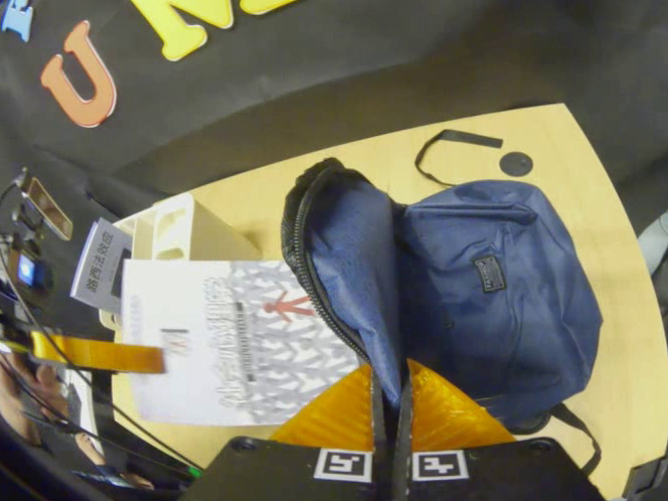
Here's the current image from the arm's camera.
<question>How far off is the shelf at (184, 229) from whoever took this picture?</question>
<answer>46.7 cm.</answer>
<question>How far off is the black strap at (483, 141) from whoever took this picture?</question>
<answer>49.2 cm.</answer>
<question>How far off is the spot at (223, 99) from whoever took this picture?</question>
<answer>54.5 cm.</answer>
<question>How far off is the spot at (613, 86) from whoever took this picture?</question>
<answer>33.3 cm.</answer>
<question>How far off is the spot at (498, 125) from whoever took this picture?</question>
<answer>49.1 cm.</answer>
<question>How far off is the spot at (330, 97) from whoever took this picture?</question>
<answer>51.7 cm.</answer>
